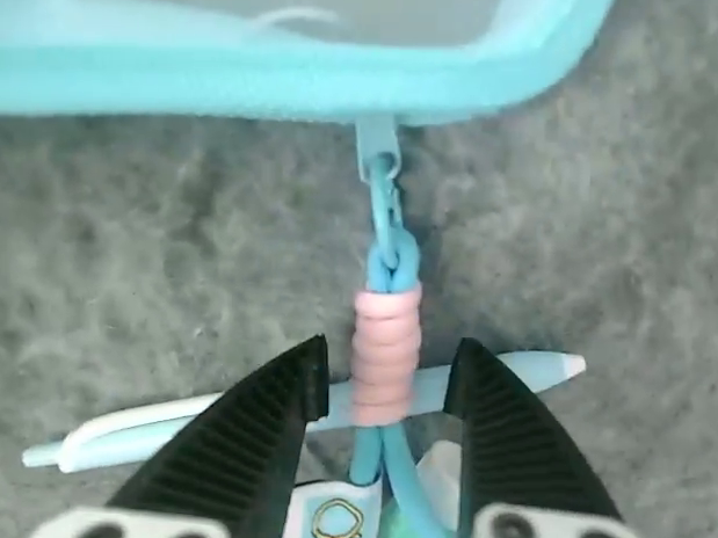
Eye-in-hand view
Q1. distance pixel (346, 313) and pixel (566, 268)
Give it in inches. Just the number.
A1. 2.2

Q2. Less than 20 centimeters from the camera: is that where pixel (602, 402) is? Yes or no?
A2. yes

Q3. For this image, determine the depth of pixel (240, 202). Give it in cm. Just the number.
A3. 12.1

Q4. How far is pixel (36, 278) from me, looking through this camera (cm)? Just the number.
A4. 12.8

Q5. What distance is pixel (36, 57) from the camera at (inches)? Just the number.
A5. 4.1

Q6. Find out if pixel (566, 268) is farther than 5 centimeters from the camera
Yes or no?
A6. yes

